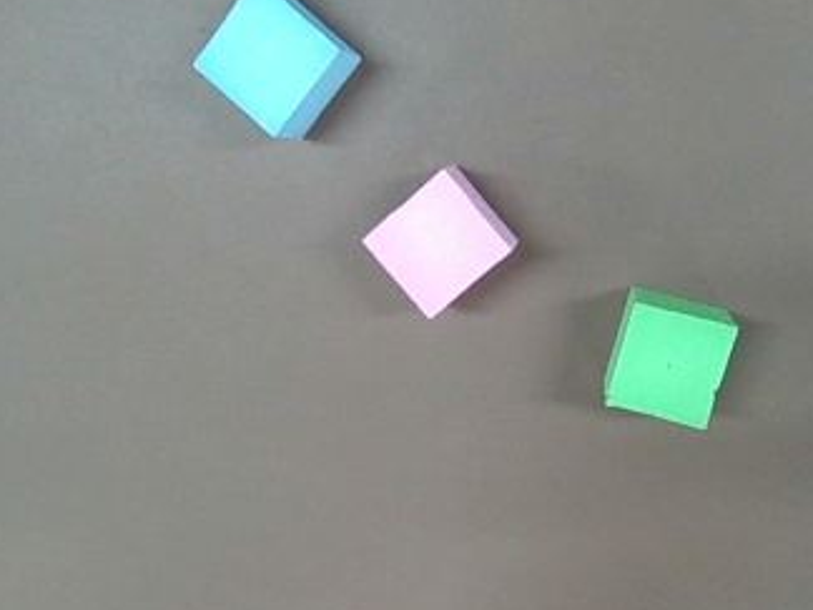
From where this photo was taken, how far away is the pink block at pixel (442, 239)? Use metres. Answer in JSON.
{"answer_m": 0.543}

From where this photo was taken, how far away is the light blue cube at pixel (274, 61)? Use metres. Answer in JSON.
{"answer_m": 0.525}

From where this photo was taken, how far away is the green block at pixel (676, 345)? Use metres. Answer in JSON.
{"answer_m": 0.545}

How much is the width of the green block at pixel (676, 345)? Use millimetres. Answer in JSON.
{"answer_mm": 62}

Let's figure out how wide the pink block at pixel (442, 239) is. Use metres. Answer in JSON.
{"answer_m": 0.066}

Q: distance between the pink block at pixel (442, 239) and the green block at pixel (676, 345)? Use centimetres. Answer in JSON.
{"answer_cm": 14.3}

